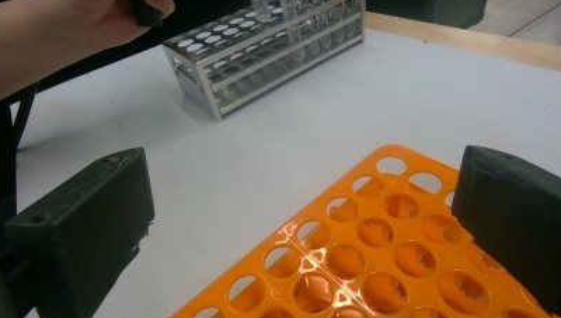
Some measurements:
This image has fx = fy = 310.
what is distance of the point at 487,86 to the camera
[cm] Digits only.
30.7
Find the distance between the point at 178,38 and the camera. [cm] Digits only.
35.8
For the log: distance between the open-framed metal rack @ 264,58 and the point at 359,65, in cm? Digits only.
12.4
